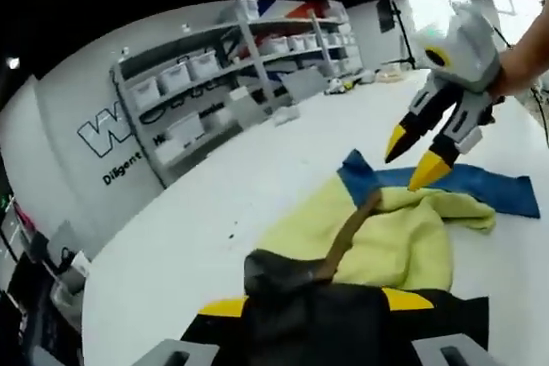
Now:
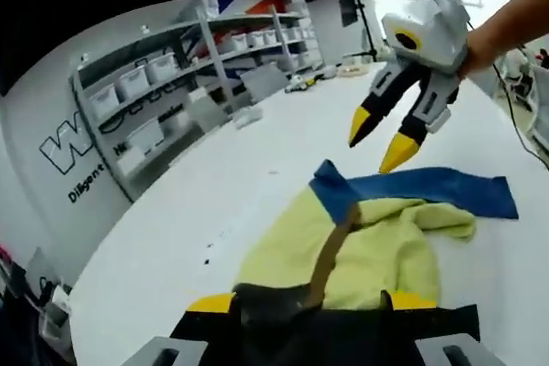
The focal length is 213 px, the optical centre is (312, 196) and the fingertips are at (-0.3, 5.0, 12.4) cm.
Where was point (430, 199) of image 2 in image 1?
[451, 190]
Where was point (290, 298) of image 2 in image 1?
[303, 268]
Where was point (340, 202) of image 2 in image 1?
[363, 187]
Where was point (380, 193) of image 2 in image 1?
[403, 182]
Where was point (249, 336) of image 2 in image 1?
[258, 301]
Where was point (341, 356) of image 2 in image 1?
[343, 331]
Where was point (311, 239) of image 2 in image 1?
[332, 219]
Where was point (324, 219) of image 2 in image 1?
[346, 202]
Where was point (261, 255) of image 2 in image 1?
[283, 230]
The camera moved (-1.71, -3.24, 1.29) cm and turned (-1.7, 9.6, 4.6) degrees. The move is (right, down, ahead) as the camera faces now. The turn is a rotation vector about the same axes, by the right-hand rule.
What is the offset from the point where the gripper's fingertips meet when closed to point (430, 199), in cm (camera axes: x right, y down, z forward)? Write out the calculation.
Same point in image 1: (451, 190)
Lens distortion: too large to triangulate
Depth by eye ≈ 25.4 cm
Right of the camera ≈ 15.8 cm
Down from the camera ≈ 0.4 cm
From the fingertips = (right, down, depth) − fingertips = (15.8, 0.4, 25.4) − (-0.3, 5.0, 12.4) = (16.1, -4.6, 13.0) cm
Between the fingers? no
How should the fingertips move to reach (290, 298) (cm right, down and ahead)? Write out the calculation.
Same point in image 1: (303, 268)
Lens distortion: too large to triangulate
Depth by eye ≈ 20.0 cm
Right of the camera ≈ -2.2 cm
Down from the camera ≈ 10.4 cm
From the fingertips = (right, down, depth) − fingertips = (-2.2, 10.4, 20.0) − (-0.3, 5.0, 12.4) = (-1.9, 5.4, 7.6) cm
Between the fingers? no
